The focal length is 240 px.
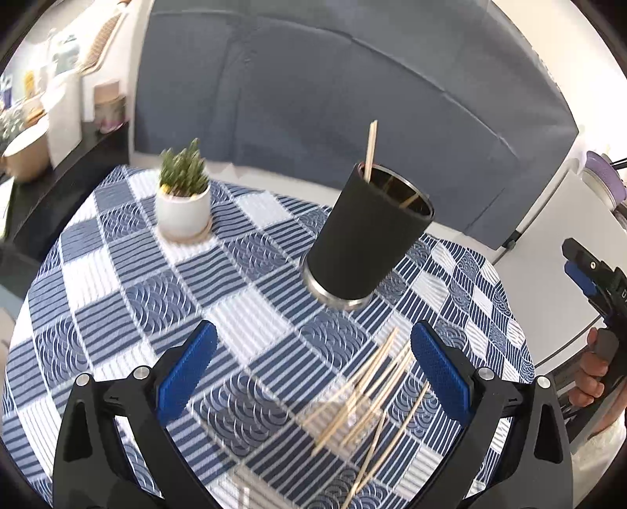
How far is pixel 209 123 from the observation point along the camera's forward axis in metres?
0.371

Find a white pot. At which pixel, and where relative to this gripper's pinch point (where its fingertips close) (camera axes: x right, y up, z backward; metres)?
(182, 200), offset (-0.147, 0.096, -0.107)

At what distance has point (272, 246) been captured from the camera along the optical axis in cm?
34.1

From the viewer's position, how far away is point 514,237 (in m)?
0.675

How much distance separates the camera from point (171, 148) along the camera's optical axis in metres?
0.392

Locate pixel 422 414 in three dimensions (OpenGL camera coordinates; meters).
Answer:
(0.141, -0.204, -0.234)

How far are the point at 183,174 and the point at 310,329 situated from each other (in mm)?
234

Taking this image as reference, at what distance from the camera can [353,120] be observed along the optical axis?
1.296 ft

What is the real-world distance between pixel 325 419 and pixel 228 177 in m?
0.462

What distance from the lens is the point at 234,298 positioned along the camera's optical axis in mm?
262

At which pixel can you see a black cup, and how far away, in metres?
(366, 235), 0.239 metres

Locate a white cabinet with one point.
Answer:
(548,255)

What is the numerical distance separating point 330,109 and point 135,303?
424 millimetres

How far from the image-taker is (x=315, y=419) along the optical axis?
0.654 ft

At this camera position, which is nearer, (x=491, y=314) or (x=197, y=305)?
(x=197, y=305)

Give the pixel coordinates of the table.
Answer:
(117, 274)

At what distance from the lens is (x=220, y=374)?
0.199 m

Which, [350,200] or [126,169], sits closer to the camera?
[350,200]

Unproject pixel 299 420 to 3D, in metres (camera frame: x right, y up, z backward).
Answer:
(-0.013, -0.162, -0.194)

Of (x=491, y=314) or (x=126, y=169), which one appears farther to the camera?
(x=491, y=314)

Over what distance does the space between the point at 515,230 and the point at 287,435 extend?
95.8cm
